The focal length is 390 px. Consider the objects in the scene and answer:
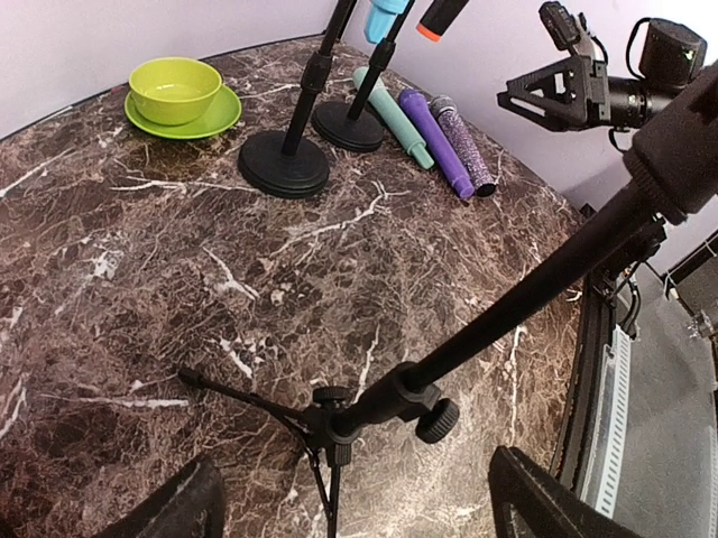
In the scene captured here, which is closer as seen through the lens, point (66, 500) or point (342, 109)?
point (66, 500)

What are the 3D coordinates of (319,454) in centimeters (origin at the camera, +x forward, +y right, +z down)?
(26.9, -2.3, 13.9)

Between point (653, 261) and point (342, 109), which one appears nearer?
point (342, 109)

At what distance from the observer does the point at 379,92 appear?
0.581 meters

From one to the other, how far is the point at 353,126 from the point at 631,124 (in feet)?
1.183

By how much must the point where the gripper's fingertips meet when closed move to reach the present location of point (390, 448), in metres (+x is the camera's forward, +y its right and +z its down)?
(0.200, 0.031, 0.092)

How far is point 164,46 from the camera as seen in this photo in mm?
472

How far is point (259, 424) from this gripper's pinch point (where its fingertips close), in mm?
198

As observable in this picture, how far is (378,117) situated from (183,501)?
610 millimetres

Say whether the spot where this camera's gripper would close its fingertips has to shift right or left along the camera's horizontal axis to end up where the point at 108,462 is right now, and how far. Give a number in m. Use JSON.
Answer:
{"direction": "left", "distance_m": 0.169}

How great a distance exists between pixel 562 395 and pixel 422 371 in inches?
14.05

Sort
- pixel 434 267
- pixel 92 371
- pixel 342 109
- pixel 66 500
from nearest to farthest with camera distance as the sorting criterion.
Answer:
pixel 66 500, pixel 92 371, pixel 434 267, pixel 342 109

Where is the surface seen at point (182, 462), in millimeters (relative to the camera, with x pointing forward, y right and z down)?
(229, -117, 134)

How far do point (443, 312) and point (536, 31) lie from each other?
2.086 feet

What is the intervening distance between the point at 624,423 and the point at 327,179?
0.509 meters

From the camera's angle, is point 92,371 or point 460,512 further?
point 460,512

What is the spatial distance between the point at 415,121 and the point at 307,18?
0.385 metres

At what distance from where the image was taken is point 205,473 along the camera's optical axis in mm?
82

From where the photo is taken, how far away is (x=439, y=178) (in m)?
0.550

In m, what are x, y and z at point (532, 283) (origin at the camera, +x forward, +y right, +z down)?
(0.098, 0.050, 0.003)

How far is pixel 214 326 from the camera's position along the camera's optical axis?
0.979 feet

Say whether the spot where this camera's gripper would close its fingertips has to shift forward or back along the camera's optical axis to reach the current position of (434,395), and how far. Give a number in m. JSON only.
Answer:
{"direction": "forward", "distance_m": 0.059}

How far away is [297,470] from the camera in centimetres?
25.7

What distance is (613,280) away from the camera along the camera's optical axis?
57.4 cm

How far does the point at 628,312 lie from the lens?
1.847ft

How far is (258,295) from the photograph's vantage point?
331 mm

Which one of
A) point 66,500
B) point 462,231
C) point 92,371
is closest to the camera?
point 66,500
